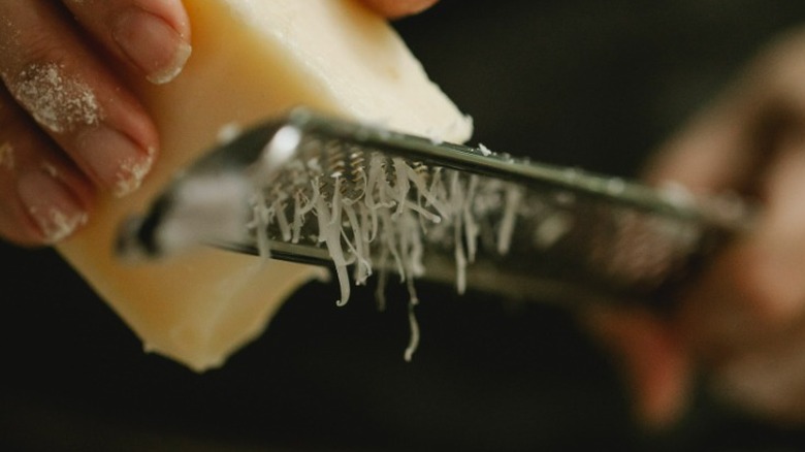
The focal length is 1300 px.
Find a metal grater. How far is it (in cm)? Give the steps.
Location: (432, 213)
Opposite edges: (164, 192), (742, 228)
Span in the image = √((742 - 164)² + (228 - 192)²) = 579 px
Physical span ≈ 13.0 cm
Depth = focal length × physical span / span in the image = 1300 × 13.0 / 579 = 29.2 cm
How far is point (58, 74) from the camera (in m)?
0.286
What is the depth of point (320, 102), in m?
0.276
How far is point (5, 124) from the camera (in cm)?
30.4
